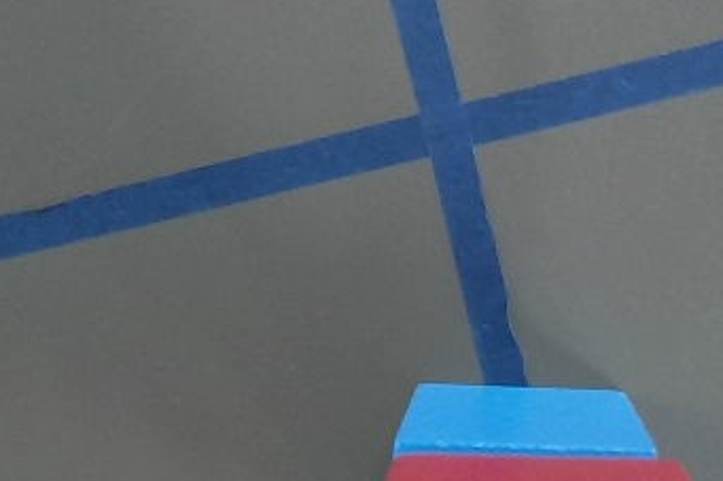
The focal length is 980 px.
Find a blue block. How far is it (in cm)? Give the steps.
Location: (452, 418)
Edges: (403, 420), (641, 420)
Apparent size = 641 − 403 = 238 px
Actual size ≈ 4.8 cm
Distance = focal length × actual size / apparent size = 980 × 4.8 / 238 = 19.8 cm
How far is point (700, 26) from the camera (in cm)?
22.2
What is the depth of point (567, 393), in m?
0.221
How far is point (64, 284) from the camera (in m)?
0.231
